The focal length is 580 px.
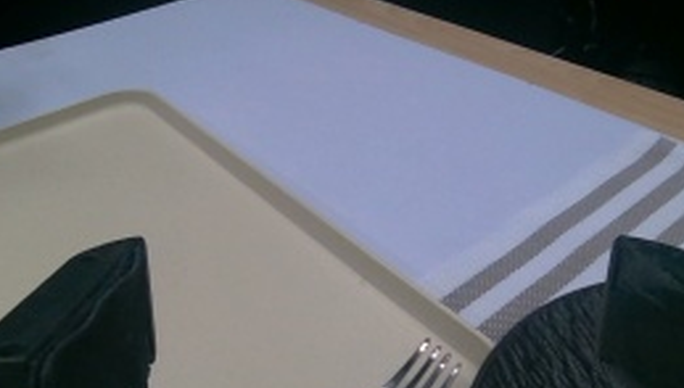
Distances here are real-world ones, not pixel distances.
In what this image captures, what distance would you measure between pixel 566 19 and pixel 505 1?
0.818 ft

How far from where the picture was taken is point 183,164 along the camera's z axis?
0.380 metres

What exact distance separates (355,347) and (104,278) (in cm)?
18.9

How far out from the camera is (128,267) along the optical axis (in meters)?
0.082

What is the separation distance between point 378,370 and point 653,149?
257 mm

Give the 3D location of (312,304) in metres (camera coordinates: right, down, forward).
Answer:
(-0.014, 0.054, 0.275)

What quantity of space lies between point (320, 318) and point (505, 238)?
114 mm

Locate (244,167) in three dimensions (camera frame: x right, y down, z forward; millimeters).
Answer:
(-61, -16, 357)

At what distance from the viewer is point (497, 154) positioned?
38.4cm

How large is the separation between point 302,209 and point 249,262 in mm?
43

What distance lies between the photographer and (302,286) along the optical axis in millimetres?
285

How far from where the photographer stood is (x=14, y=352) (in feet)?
0.199

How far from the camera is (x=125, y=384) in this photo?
7.8 centimetres

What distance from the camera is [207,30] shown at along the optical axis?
58.3 centimetres

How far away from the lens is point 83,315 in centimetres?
6.9

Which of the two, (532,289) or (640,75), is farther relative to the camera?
(640,75)

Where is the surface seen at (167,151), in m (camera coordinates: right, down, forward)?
(-0.120, -0.029, 0.393)

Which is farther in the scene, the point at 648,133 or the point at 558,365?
the point at 648,133

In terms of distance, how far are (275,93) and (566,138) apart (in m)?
0.220

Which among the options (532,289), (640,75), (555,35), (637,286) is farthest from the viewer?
(640,75)

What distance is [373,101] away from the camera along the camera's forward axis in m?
0.449

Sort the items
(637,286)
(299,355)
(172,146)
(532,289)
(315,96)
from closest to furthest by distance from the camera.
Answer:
(637,286) < (299,355) < (532,289) < (172,146) < (315,96)

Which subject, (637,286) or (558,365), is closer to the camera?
(637,286)
